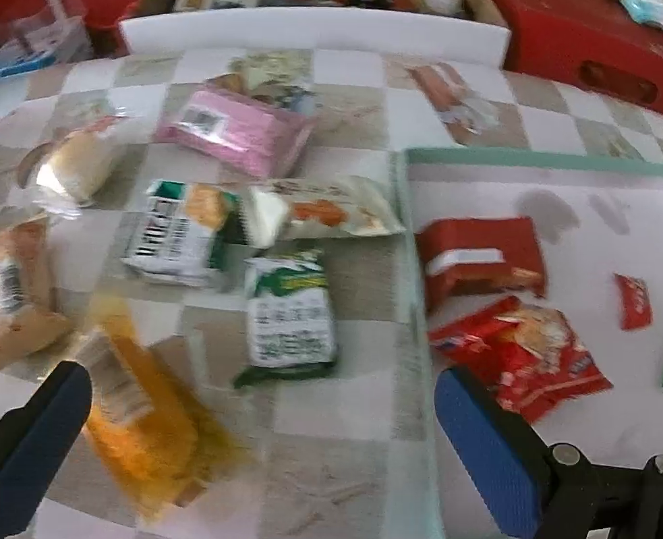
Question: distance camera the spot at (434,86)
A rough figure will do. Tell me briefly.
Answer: Depth: 0.33 m.

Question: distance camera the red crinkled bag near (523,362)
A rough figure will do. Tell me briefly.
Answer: Depth: 0.17 m.

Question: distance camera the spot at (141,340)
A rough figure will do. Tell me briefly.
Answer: Depth: 0.22 m.

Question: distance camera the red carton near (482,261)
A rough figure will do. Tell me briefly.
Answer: Depth: 0.22 m.

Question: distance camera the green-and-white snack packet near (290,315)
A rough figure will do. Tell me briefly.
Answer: Depth: 0.21 m.

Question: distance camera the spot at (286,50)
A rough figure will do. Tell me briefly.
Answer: Depth: 0.35 m.

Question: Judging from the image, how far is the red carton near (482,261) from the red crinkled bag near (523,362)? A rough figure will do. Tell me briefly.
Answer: About 0.07 m, straight-line.

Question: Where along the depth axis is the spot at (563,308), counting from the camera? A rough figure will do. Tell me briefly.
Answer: Approximately 0.24 m.

